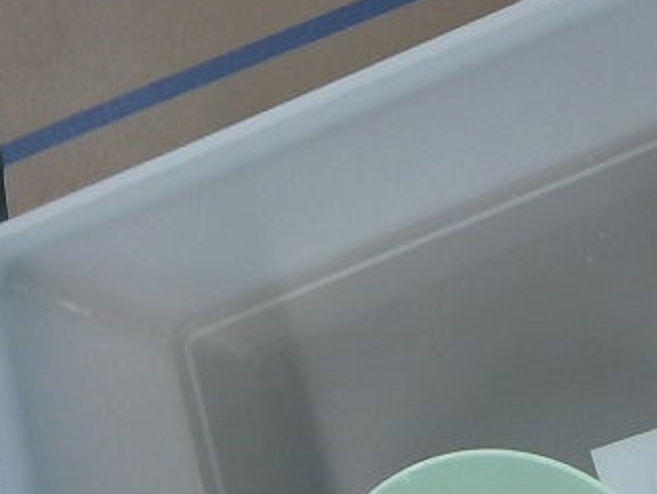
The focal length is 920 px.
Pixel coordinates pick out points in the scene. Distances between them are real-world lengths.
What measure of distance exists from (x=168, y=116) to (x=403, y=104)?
153 mm

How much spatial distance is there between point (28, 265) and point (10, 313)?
1.4 centimetres

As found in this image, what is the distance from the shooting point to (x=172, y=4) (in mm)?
400

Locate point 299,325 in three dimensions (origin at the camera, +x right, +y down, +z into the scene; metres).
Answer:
(-0.010, 0.028, 0.346)

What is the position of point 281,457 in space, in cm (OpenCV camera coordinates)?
(-1.6, 7.3, 33.6)

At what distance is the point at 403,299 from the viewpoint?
335 millimetres

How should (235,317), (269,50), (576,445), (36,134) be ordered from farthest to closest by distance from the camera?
1. (36,134)
2. (269,50)
3. (235,317)
4. (576,445)

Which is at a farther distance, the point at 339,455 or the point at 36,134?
the point at 36,134

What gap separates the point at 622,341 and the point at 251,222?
0.425 feet

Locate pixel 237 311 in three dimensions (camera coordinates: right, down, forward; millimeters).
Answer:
(-33, 24, 352)

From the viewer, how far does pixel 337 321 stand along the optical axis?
1.119ft

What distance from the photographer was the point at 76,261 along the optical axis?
29.5 cm

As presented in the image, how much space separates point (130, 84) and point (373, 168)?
0.148 metres

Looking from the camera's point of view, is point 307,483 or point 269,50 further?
point 269,50

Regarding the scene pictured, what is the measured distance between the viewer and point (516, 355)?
1.038 feet

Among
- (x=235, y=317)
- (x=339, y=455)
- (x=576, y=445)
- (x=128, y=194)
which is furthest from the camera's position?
(x=235, y=317)

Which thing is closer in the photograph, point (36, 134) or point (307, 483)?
point (307, 483)

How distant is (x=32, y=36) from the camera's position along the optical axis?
42.0cm

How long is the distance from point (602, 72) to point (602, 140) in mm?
47

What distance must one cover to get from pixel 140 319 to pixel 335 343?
6.9 centimetres

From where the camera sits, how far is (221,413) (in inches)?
13.69

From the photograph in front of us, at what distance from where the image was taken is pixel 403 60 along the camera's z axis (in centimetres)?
24.4

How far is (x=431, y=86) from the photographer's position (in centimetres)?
25.6
